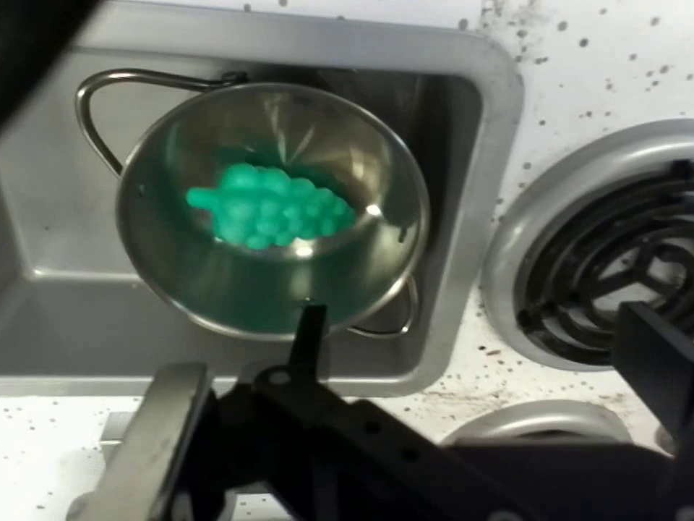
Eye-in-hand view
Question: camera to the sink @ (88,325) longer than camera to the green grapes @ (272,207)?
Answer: Yep.

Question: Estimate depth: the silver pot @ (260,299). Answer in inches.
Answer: 9.7 inches.

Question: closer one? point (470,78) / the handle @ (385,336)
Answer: Point (470,78).

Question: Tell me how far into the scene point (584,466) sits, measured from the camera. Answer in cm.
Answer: 8.8 centimeters.

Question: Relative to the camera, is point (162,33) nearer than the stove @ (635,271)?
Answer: Yep.

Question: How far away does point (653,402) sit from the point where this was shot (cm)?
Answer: 13.5 centimeters.

